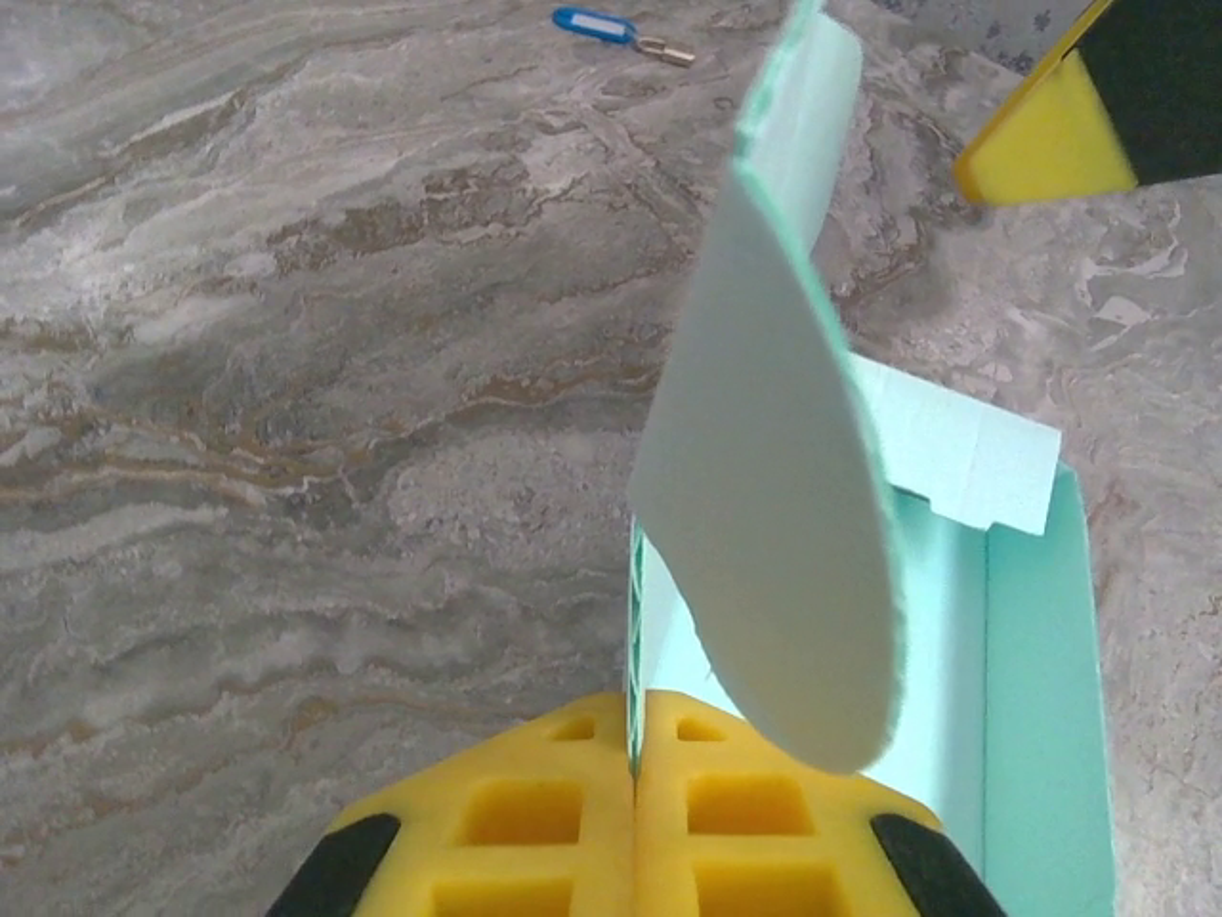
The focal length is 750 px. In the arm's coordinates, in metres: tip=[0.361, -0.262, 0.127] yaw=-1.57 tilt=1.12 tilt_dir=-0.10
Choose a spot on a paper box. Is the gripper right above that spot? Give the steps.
Paper box: at (825, 497)
Going straight down, the gripper lands at: (630, 741)
Offset right in the image ≈ 0.004 m
Offset up in the image ≈ 0.002 m
Image right, in the arm's axes = (cos(yaw), sin(yaw)) = (cos(-1.57), sin(-1.57)) = (0.001, -1.000)
Image up, in the arm's axes = (-sin(yaw), cos(yaw)) = (1.000, 0.001)
Move = offset right · image right + offset up · image up = 0.004 · (0.001, -1.000) + 0.002 · (1.000, 0.001) = (0.002, -0.004) m
New position = tip + move = (0.361, -0.262) + (0.002, -0.004) = (0.363, -0.266) m
Length of the move = √(0.002² + (-0.004)²) = 0.004 m
Lined up (within 0.02 m)? 0.004 < 0.02, so yes
